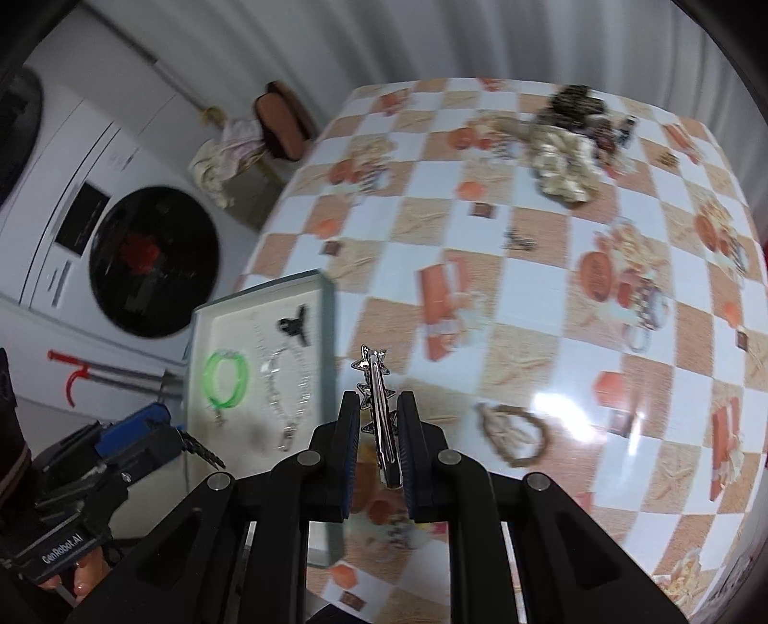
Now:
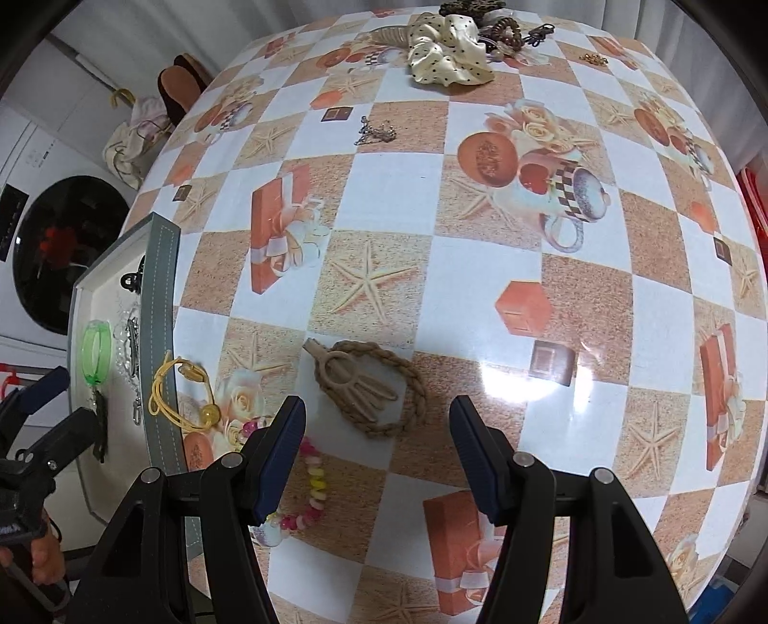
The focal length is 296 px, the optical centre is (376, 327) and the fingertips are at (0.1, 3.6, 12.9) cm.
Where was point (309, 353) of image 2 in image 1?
[476, 411]
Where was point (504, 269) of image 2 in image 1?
[600, 363]
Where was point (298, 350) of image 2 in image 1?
[465, 408]
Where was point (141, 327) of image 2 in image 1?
[310, 372]
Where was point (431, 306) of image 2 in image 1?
[556, 385]
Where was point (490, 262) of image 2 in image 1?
[592, 358]
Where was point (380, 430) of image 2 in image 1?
[520, 461]
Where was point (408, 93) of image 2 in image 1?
[537, 200]
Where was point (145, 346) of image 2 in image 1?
[316, 389]
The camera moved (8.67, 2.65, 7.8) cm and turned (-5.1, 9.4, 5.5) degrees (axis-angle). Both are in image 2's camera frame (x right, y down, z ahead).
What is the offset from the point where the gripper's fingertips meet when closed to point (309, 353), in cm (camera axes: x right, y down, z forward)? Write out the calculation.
Same point in image 1: (476, 411)
Lens distortion: too large to triangulate
Estimated depth ≈ 16.7 cm
Right of the camera = (x - centre x) * depth / focal length = (309 - 376) * 16.7 / 296 = -3.8 cm
Down from the camera = (y - centre y) * depth / focal length = (353 - 327) * 16.7 / 296 = 1.5 cm
From the fingertips = (right, down, depth) - fingertips = (-3.8, 1.5, 16.7) - (0.1, 3.6, 12.9) = (-3.9, -2.1, 3.8) cm
Would closing now pinch that exact spot? no
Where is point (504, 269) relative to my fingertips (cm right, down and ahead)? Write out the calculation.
Same point in image 1: (600, 363)
Lens distortion: too large to triangulate
Estimated depth ≈ 14.8 cm
Right of the camera ≈ 7.0 cm
Down from the camera ≈ -3.2 cm
From the fingertips = (right, down, depth) - fingertips = (7.0, -3.2, 14.8) - (0.1, 3.6, 12.9) = (6.9, -6.8, 1.9) cm
Would closing now pinch that exact spot? no
